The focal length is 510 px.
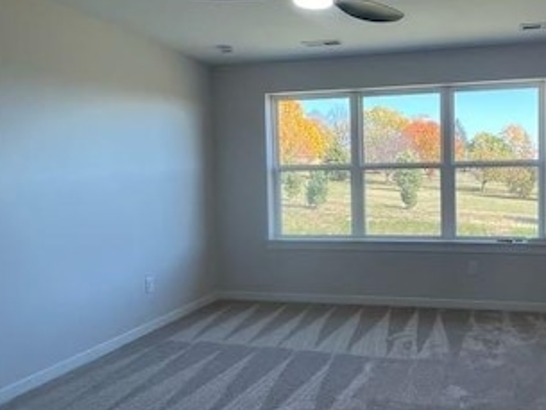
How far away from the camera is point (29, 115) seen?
11.7 ft

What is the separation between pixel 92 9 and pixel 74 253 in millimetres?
1670

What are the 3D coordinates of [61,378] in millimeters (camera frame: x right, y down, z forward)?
(-1291, 1112, 3690)

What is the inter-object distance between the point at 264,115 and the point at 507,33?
245 cm

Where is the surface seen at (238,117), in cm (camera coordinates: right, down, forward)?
(-29, -89, 532)

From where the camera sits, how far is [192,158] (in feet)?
16.8

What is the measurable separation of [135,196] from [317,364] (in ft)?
6.65

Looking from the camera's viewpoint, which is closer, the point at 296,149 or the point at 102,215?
the point at 102,215

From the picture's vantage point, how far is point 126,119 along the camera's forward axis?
432cm

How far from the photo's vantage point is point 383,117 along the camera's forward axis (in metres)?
4.81

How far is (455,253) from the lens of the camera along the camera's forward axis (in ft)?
14.7

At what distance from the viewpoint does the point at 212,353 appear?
3874 mm

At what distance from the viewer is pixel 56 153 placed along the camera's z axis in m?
3.75

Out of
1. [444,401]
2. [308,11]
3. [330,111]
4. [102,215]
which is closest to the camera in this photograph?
[444,401]

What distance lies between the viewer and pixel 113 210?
4.21 metres

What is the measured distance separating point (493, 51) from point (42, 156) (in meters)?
3.58

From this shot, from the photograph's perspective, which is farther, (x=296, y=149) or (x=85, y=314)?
(x=296, y=149)

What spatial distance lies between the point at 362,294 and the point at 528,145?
6.93 ft

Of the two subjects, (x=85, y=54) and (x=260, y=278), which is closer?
(x=85, y=54)

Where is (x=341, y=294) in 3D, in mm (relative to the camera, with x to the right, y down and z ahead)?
(698, 876, 4984)

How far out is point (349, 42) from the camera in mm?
4300

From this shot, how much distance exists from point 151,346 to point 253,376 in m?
1.10

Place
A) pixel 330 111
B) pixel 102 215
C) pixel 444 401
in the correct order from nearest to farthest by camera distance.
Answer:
pixel 444 401 → pixel 102 215 → pixel 330 111
